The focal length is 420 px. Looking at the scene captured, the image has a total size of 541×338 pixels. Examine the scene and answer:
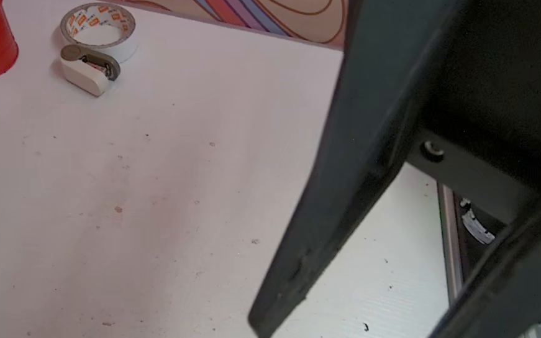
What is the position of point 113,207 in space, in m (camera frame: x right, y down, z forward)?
(-0.154, 0.036, 0.393)

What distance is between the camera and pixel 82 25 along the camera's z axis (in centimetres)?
53.9

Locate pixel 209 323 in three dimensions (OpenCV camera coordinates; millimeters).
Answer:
(-53, 123, 337)

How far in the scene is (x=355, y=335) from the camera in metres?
0.354

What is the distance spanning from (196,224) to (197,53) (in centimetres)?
25.2

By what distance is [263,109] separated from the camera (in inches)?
20.24

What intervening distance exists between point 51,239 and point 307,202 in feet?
1.136

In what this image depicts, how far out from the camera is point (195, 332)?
32.9 centimetres

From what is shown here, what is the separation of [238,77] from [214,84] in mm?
34

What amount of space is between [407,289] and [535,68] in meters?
0.329

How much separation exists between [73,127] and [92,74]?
0.064m

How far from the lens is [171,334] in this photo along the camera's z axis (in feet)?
1.064

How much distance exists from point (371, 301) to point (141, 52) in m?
0.394

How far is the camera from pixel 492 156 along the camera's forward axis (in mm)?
119

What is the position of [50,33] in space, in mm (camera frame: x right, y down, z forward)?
(-287, -161, 540)

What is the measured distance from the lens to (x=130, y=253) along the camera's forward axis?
0.364 metres

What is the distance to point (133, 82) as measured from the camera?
1.663 ft

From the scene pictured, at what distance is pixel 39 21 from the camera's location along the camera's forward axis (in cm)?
55.1
